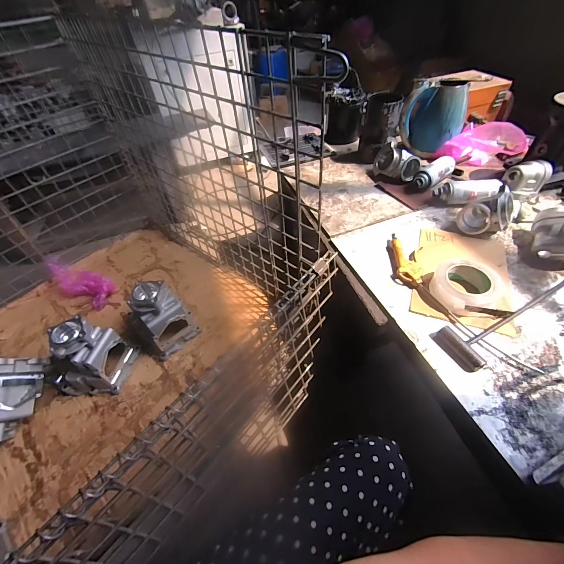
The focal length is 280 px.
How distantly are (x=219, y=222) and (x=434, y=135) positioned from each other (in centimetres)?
74.5

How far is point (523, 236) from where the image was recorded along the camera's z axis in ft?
2.28

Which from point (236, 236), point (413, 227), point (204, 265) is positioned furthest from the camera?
point (204, 265)

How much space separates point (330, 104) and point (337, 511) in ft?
3.80

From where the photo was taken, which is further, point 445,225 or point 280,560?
point 445,225

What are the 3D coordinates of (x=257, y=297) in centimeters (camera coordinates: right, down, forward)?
(-8.9, 5.5, 102.5)

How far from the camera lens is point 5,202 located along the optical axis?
3.033 feet

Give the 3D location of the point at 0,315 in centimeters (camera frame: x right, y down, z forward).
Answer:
(-104.4, 12.3, 105.3)

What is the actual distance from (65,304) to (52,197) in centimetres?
39.3

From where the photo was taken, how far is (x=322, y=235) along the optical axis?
2.496 ft

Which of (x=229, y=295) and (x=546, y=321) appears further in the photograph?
(x=229, y=295)

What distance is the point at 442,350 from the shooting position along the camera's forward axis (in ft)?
1.69

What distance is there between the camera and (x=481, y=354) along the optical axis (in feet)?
1.68

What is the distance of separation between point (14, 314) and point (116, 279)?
37.0cm

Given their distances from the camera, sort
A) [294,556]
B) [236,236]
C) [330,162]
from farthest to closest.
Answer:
[330,162] → [236,236] → [294,556]

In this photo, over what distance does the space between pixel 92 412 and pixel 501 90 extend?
66.41 inches

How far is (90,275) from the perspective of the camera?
42.75 inches

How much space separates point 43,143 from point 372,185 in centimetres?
109.9

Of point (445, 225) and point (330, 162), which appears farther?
point (330, 162)

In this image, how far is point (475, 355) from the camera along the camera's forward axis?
1.604 feet

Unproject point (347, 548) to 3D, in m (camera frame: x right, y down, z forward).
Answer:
(0.089, 0.363, 0.386)

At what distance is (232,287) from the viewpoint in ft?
3.49

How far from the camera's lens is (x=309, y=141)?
1103 mm
